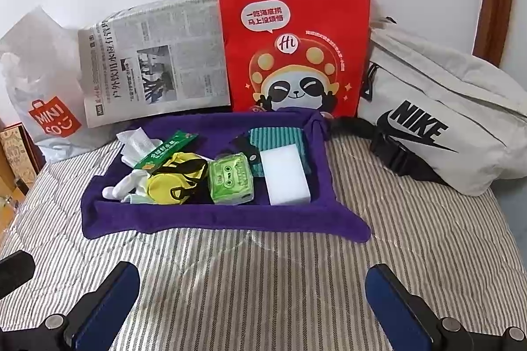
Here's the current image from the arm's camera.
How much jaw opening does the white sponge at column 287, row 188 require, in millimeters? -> I'd say 50 millimeters.
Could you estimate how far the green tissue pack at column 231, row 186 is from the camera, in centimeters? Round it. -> Roughly 36 centimeters.
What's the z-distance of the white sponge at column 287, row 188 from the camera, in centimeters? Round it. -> Close to 33 centimeters.
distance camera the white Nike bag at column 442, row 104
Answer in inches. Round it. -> Looks like 13 inches.
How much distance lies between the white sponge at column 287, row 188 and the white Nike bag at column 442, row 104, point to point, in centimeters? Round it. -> Roughly 27 centimeters in a straight line.
